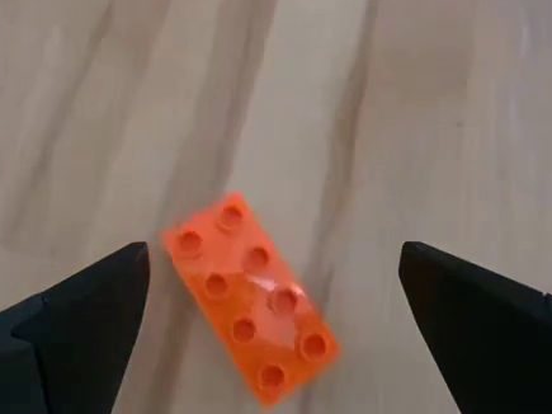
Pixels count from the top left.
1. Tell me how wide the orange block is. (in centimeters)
3.0 cm.
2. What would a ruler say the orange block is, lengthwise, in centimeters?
6.2 cm.
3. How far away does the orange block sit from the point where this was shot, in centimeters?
12.7 cm.
